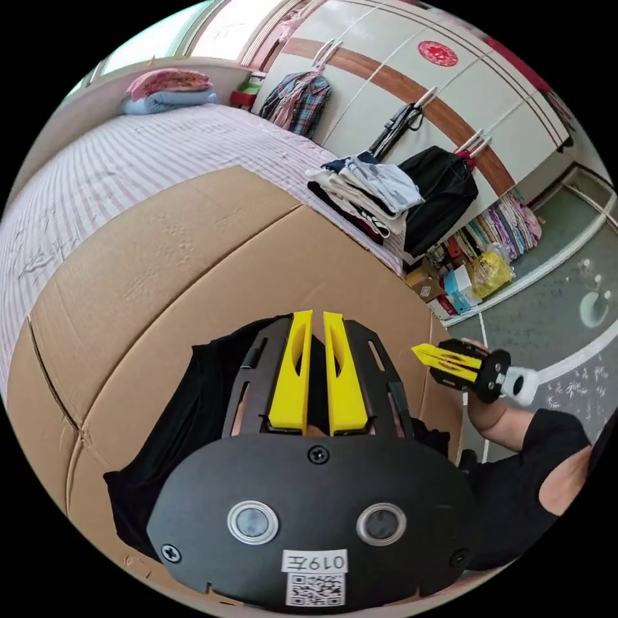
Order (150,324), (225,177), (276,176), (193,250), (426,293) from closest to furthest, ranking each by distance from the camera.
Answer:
(150,324), (193,250), (225,177), (276,176), (426,293)

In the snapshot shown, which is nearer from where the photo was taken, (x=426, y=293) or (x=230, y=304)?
(x=230, y=304)

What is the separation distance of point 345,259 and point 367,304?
135 mm

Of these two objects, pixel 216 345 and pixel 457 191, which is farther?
pixel 457 191

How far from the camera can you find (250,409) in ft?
0.209

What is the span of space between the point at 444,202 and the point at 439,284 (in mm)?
1024

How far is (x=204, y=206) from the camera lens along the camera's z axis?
35.9 cm

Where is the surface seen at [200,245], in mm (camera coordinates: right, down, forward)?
(-216, -127, 318)

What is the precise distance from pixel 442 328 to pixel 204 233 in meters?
0.768

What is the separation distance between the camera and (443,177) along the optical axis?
1.070 meters

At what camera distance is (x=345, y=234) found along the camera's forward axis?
52.9 centimetres

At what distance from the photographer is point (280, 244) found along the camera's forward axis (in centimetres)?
40.5

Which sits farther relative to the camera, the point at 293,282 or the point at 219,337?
the point at 293,282

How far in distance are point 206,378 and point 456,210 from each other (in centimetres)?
199.9

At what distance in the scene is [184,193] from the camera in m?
0.349

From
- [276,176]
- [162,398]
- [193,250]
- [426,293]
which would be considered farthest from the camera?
[426,293]

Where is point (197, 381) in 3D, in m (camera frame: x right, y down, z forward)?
(-0.159, 0.101, 0.219)

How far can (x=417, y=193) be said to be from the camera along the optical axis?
1.963 feet

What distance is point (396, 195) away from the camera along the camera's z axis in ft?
1.714

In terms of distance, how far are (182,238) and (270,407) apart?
0.385 metres

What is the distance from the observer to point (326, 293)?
0.397m

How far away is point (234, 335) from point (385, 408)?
24.9cm

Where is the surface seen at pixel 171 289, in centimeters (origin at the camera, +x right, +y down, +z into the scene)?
(-23.5, -3.3, 26.0)
